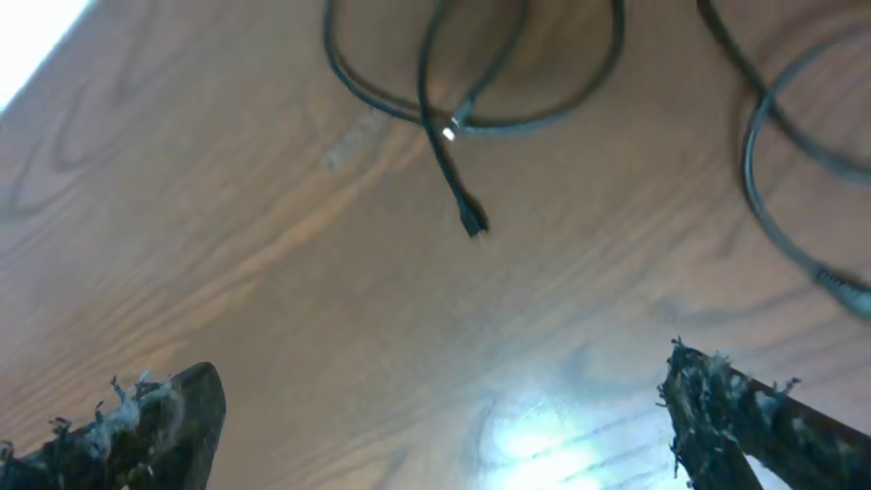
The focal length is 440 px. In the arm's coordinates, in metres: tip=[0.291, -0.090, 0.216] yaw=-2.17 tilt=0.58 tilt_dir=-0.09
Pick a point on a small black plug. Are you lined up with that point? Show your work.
Small black plug: pixel (848, 287)
Going straight down, the gripper lands at: (530, 315)
Gap right in the picture ≈ 0.183 m
Gap up in the picture ≈ 0.022 m
Picture right, in the arm's axes = (cos(yaw), sin(yaw)) = (cos(-2.17), sin(-2.17)) = (-0.564, -0.826)
Picture up, in the arm's axes = (-sin(yaw), cos(yaw)) = (0.826, -0.564)
Move = gap right · picture right + gap up · picture up = 0.183 · (-0.564, -0.826) + 0.022 · (0.826, -0.564) = (-0.085, -0.164) m
Target = tip + move = (0.291, -0.090) + (-0.085, -0.164) = (0.206, -0.254) m
Distance to move = √((-0.085)² + (-0.164)²) = 0.185 m
Lined up (within 0.02 m)? 0.185 ≥ 0.02, so no
